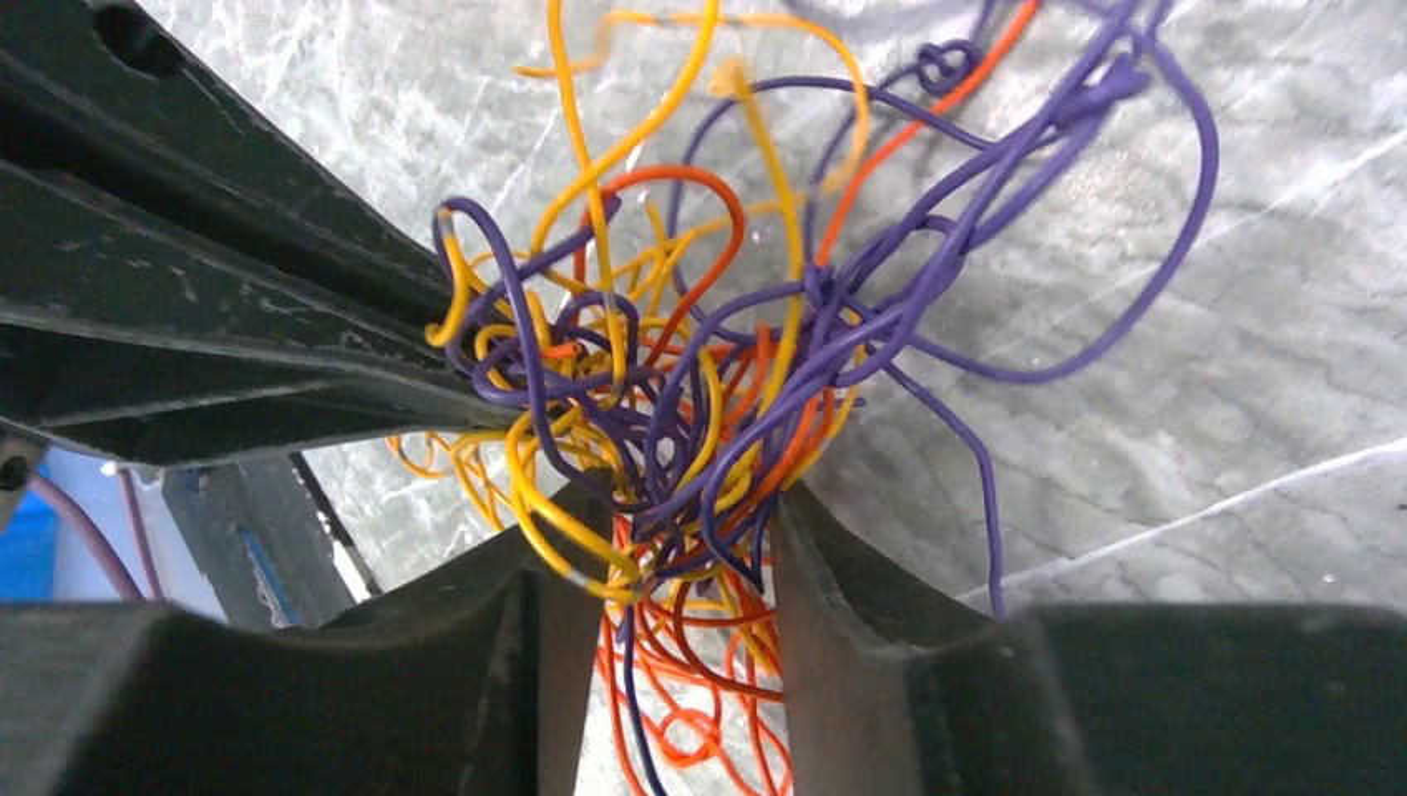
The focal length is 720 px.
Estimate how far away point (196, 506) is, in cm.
37.8
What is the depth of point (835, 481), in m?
0.158
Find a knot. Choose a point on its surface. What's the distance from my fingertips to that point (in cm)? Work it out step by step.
Where the fingertips would meet: at (688, 485), depth ≈ 14.9 cm
Knot: at (949, 58), depth ≈ 13.6 cm
Ahead = object depth - fingertip depth = 13.6 - 14.9 = -1.3 cm
Right of the fingertips ≈ 5.0 cm
Down from the fingertips ≈ -8.2 cm
Straight-line distance = √(ahead² + right² + down²) = √((-1.3)² + 5.0² + (-8.2)²) = 9.7 cm
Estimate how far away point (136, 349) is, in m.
0.112
